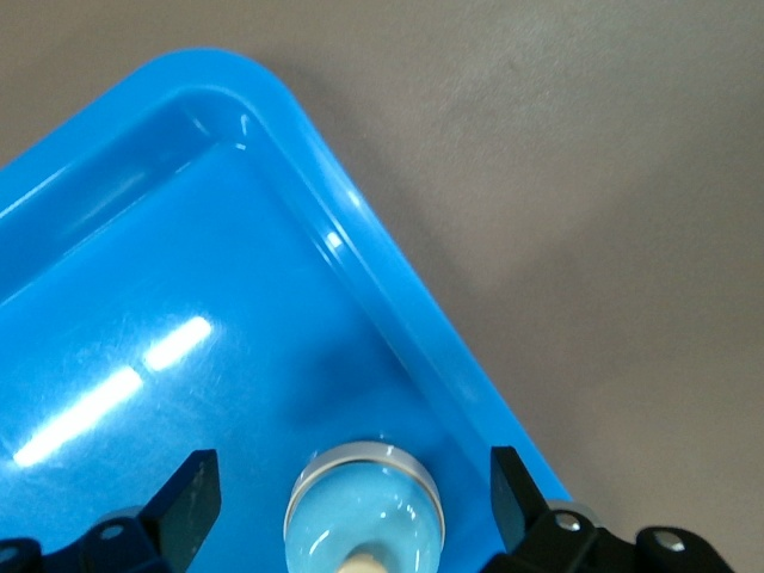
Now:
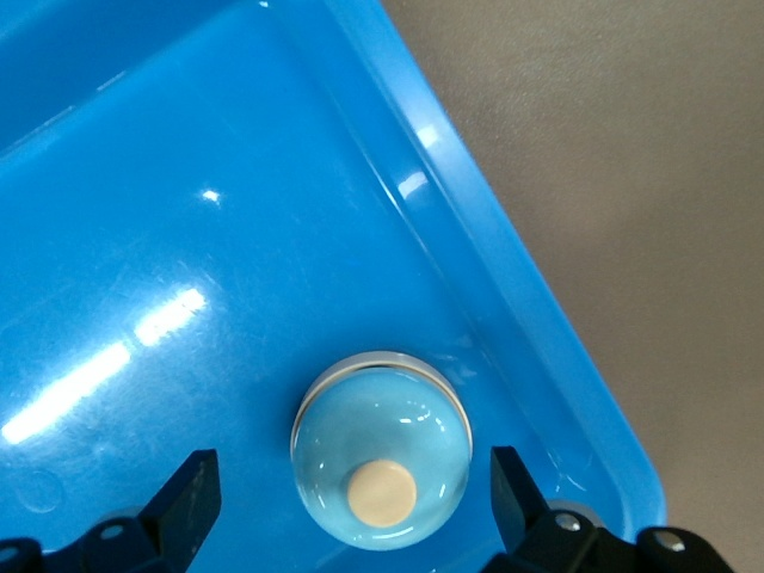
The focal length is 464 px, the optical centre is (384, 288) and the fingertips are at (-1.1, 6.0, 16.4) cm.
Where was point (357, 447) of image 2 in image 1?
[343, 540]
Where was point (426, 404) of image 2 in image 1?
[399, 494]
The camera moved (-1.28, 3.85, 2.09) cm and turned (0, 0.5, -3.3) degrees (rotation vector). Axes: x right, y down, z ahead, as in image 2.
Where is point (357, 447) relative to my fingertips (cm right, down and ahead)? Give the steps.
In image 1: (343, 540)
Lens distortion: small
Corrected for the turn = (343, 540) rotated by (0, -0.5, 3.3) degrees = (324, 537)
Shift in y = 537 - 447 = 90 px
Pixels from centre = 537 - 288 = 249 px
Depth = (focal length × move down - pixels from centre × move ahead) / shift = (464 × 3.85 - 249 × 2.09) / 90 = (1786.4 - 520.41) / 90 = 1265.99 / 90 = 14.1 cm
Right of the camera = (x - centre x) × depth / focal length = (357 - 384) × 14.1 / 464 = -0.8 cm
Down from the camera = (y - centre y) × depth / focal length = (447 - 288) × 14.1 / 464 = 4.8 cm
Offset = (right, down, depth) - fingertips = (-0.8, 4.8, 14.1) - (-1.1, 6.0, 16.4) = (0.3, -1.2, -2.3) cm
Between the fingers? maybe
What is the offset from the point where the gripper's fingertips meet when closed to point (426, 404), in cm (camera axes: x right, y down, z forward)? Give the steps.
In image 1: (399, 494)
Lens distortion: small
Corrected for the turn = (399, 494) rotated by (0, -0.5, 3.3) degrees = (383, 494)
Shift in y = 494 - 404 = 90 px
Pixels from centre = 494 - 288 = 206 px
Depth = (focal length × move down - pixels from centre × move ahead) / shift = (464 × 3.85 - 206 × 2.09) / 90 = (1786.4 - 430.54) / 90 = 1355.86 / 90 = 15.1 cm
Right of the camera = (x - centre x) × depth / focal length = (426 - 384) × 15.1 / 464 = 1.4 cm
Down from the camera = (y - centre y) × depth / focal length = (404 - 288) × 15.1 / 464 = 3.8 cm
Offset = (right, down, depth) - fingertips = (1.4, 3.8, 15.1) - (-1.1, 6.0, 16.4) = (2.5, -2.2, -1.3) cm
Between the fingers? no
